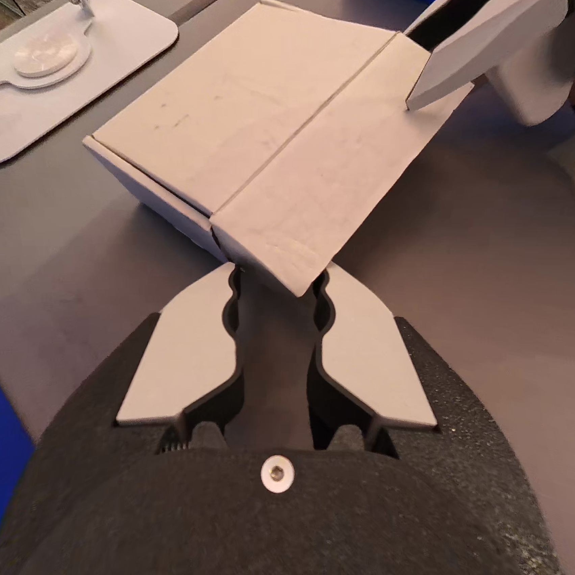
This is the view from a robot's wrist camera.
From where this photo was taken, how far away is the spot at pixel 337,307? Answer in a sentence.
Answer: Its depth is about 0.097 m.
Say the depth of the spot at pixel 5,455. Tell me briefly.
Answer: 0.128 m, roughly.
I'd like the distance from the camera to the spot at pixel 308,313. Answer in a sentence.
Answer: It's roughly 0.162 m from the lens.
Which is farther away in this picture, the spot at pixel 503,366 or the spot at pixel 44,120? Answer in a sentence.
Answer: The farther one is the spot at pixel 44,120.
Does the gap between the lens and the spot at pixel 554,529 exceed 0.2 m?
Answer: no
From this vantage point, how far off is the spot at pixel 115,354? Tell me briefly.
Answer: About 0.076 m from the camera.
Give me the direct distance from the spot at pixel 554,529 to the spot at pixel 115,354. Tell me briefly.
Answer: Best guess: 0.189 m.
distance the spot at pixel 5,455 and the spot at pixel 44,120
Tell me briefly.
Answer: Straight line: 0.262 m.
